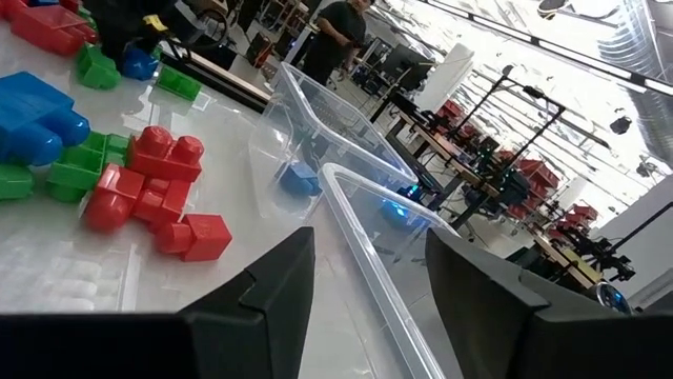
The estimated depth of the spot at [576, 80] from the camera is 410.1 cm.
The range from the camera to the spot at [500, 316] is 6.5 cm.
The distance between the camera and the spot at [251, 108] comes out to 74.8 cm.
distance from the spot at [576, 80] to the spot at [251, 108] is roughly 474.2 cm
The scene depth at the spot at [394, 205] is 32.5 cm.
